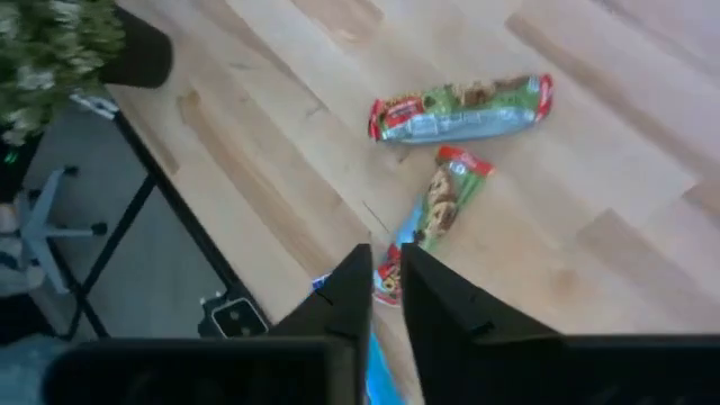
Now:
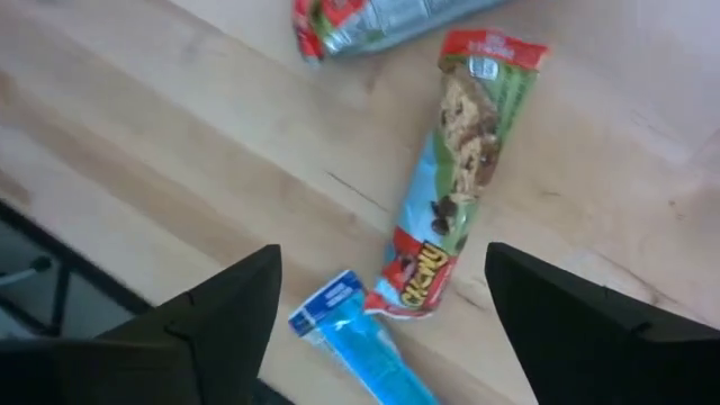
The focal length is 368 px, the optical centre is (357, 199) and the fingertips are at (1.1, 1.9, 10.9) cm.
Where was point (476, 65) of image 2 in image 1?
[453, 165]
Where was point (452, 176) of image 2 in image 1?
[427, 219]
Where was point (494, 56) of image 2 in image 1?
[464, 163]
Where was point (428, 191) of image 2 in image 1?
[413, 225]
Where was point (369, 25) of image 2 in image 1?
[407, 130]
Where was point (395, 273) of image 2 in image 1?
[383, 270]
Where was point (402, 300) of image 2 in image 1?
[382, 285]
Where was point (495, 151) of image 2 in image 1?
[454, 212]
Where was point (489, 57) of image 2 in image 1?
[462, 163]
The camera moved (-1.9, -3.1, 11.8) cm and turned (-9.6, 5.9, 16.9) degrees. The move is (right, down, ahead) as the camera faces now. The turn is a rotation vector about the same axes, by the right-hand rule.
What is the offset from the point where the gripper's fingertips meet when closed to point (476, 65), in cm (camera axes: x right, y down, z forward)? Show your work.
In image 1: (453, 165)
Lens distortion: small
Corrected for the turn = (453, 165) rotated by (9.6, -5.9, -16.9) degrees = (393, 82)
Parallax in x = 393 − 476 = -83 px
Pixels from centre = 393 − 357 = 36 px
Depth = (focal length × move right − pixels from centre × move ahead) ÷ parallax = (368 × (-1.9) − 36 × 11.8) ÷ (-83) = (-699.2 − 424.8) ÷ (-83) = -1124 ÷ (-83) = 13.5 cm
Right of the camera = (x − centre x) × depth ÷ focal length = (476 − 357) × 13.5 ÷ 368 = 4.4 cm
Down from the camera = (y − centre y) × depth ÷ focal length = (65 − 199) × 13.5 ÷ 368 = -4.9 cm
Offset = (right, down, depth) − fingertips = (4.4, -4.9, 13.5) − (1.1, 1.9, 10.9) = (3.3, -6.8, 2.6) cm
If I closed now, would that point be between the fingertips? no
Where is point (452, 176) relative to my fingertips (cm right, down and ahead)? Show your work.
In image 1: (427, 219)
Lens distortion: small
Corrected for the turn = (427, 219) rotated by (9.6, -5.9, -16.9) degrees = (383, 142)
Parallax in x = 383 − 452 = -69 px
Pixels from centre = 383 − 357 = 26 px
Depth = (focal length × move right − pixels from centre × move ahead) ÷ parallax = (368 × (-1.9) − 26 × 11.8) ÷ (-69) = (-699.2 − 306.8) ÷ (-69) = -1006 ÷ (-69) = 14.6 cm
Right of the camera = (x − centre x) × depth ÷ focal length = (452 − 357) × 14.6 ÷ 368 = 3.8 cm
Down from the camera = (y − centre y) × depth ÷ focal length = (176 − 199) × 14.6 ÷ 368 = -0.9 cm
Offset = (right, down, depth) − fingertips = (3.8, -0.9, 14.6) − (1.1, 1.9, 10.9) = (2.7, -2.8, 3.7) cm
If I closed now, would that point be between the fingertips? no
